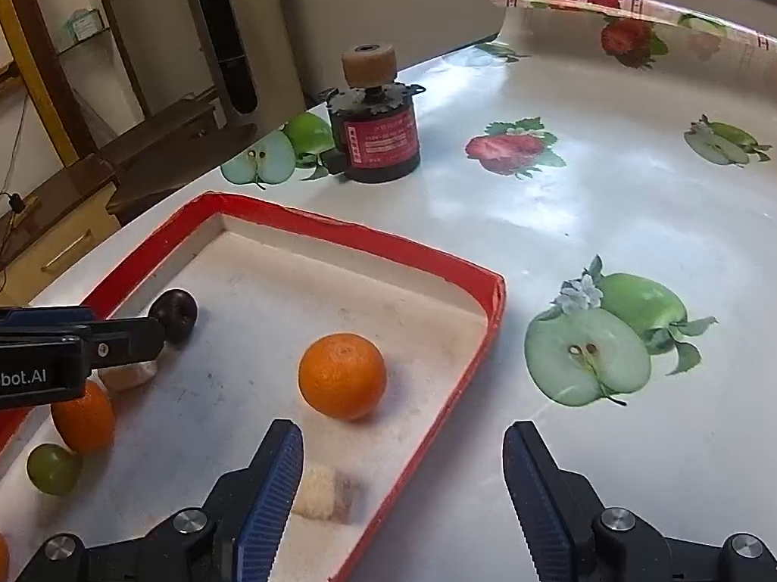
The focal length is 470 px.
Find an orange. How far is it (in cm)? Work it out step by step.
Position in the image: (343, 375)
Edges: (298, 376), (386, 376)
Size in the image = 386 - 298 = 88 px
Physical size ~ 3.4 cm
Depth = focal length * physical size / size in the image = 470 * 3.4 / 88 = 18.2 cm
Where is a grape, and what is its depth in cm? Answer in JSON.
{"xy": [53, 468], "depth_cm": 16.4}
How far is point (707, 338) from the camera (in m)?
0.191
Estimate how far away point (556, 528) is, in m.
0.077
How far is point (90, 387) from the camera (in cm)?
18.3
